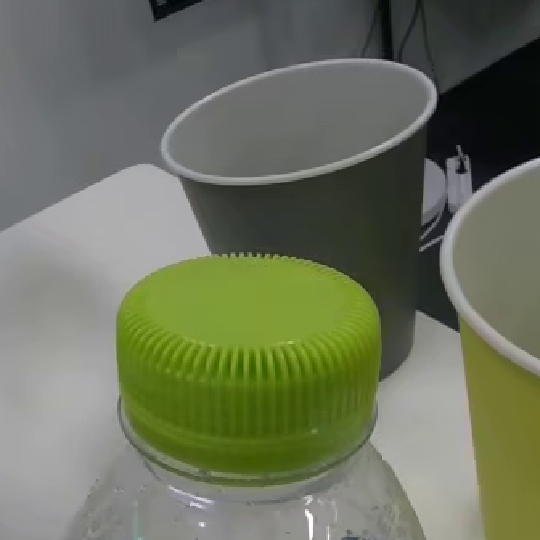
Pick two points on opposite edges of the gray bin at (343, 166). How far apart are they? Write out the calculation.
Real size: about 17.6 cm
Edges: (188, 198), (420, 221)
Size in the image = sqrt((420 - 188)^2 + (221 - 198)^2) = 233 px
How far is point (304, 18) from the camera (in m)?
2.14
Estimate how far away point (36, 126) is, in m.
1.78
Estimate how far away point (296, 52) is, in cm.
218.6
